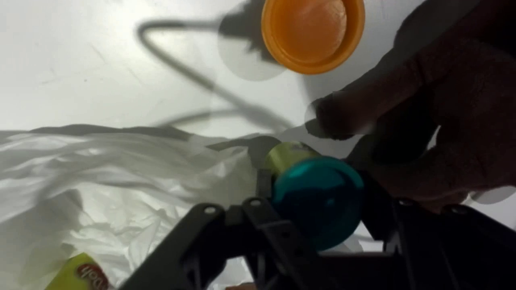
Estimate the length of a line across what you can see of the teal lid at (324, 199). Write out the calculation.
Actual span: about 4.7 cm
Opposite edges: (291, 167), (355, 228)
Apparent span = sqrt((355 - 291)^2 + (228 - 167)^2) = 88 px
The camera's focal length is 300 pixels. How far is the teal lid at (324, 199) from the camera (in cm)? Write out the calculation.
Distance from the camera = focal length * actual span / apparent span = 300 * 4.7 / 88 = 16.0 cm
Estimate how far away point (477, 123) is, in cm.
16.5
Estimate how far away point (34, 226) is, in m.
0.217
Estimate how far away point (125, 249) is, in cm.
22.5
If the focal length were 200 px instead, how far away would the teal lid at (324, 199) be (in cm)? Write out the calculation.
Distance from the camera = focal length * actual span / apparent span = 200 * 4.7 / 88 = 10.7 cm
